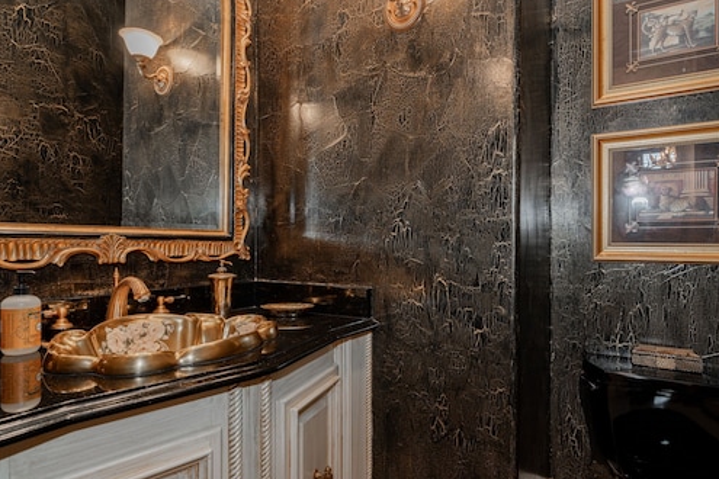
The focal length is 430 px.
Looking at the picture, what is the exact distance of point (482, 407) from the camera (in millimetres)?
1253

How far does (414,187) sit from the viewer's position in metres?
1.38

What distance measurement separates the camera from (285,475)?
1058mm

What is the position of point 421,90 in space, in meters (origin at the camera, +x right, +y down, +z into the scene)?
(0.21, -0.48, 1.37)

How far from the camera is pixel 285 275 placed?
5.54ft

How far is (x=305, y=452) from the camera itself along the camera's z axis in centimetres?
114

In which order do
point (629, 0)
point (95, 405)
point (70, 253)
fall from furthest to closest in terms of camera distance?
point (629, 0) > point (70, 253) > point (95, 405)

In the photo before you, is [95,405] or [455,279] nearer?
[95,405]

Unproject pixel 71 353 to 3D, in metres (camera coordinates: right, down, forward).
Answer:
(-0.58, 0.23, 0.93)

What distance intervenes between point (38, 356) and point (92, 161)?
1.87 ft

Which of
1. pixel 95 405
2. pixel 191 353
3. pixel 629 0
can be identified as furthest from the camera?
pixel 629 0

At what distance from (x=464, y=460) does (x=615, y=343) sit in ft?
2.22

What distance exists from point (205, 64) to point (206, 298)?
834 mm

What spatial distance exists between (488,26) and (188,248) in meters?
1.20

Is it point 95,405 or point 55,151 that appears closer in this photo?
point 95,405

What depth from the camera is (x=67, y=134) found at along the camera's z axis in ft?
4.08

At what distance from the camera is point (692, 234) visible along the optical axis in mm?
1323

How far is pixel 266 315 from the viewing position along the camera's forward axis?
4.95 feet

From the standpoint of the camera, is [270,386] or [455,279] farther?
[455,279]

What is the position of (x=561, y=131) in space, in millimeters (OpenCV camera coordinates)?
(763, -407, 1560)

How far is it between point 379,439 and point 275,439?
547mm

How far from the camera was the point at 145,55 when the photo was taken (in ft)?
4.65

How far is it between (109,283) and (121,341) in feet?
1.01
